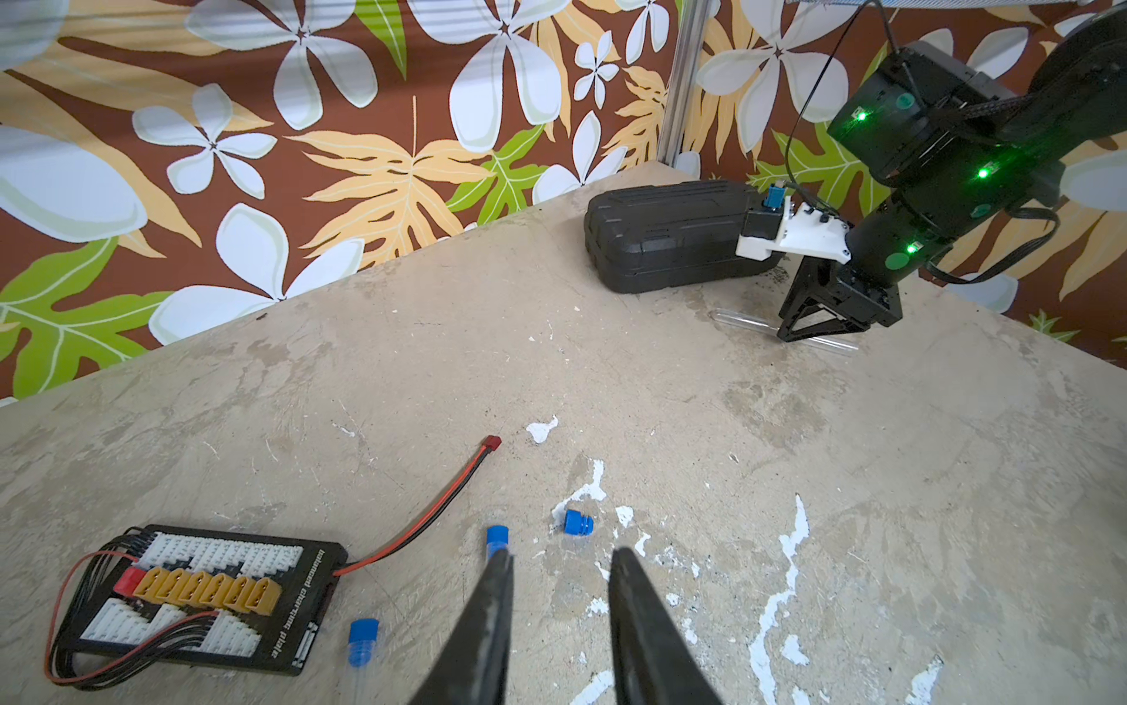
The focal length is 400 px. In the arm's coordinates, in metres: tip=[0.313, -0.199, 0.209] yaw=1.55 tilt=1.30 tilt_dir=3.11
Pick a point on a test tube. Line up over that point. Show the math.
Test tube: pixel (358, 667)
Going straight down, the gripper lands: below the picture
Error right in the picture ≈ -0.115 m
Error up in the picture ≈ 0.017 m
Picture right, in the arm's axes = (cos(yaw), sin(yaw)) = (cos(1.55), sin(1.55)) = (0.021, 1.000)
Picture up, in the arm's axes = (-sin(yaw), cos(yaw)) = (-1.000, 0.021)
Move = error right × picture right + error up × picture up = -0.115 × (0.021, 1.000) + 0.017 × (-1.000, 0.021) = (-0.019, -0.115) m
Goal = tip + move = (0.313, -0.199) + (-0.019, -0.115) = (0.294, -0.314) m
Length of the move = √((-0.019)² + (-0.115)²) = 0.117 m
Lined up before the move (within 0.02 m)? 0.117 ≥ 0.02, so no
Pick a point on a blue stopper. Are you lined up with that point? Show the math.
Blue stopper: pixel (577, 522)
Going straight down, the gripper lands: below the picture
Error right in the picture ≈ 0.016 m
Error up in the picture ≈ 0.096 m
Picture right, in the arm's axes = (cos(yaw), sin(yaw)) = (cos(1.55), sin(1.55)) = (0.021, 1.000)
Picture up, in the arm's axes = (-sin(yaw), cos(yaw)) = (-1.000, 0.021)
Move = error right × picture right + error up × picture up = 0.016 × (0.021, 1.000) + 0.096 × (-1.000, 0.021) = (-0.096, 0.018) m
Goal = tip + move = (0.313, -0.199) + (-0.096, 0.018) = (0.217, -0.181) m
Length of the move = √((-0.096)² + 0.018²) = 0.098 m
Lined up (within 0.02 m)? 0.098 ≥ 0.02, so no
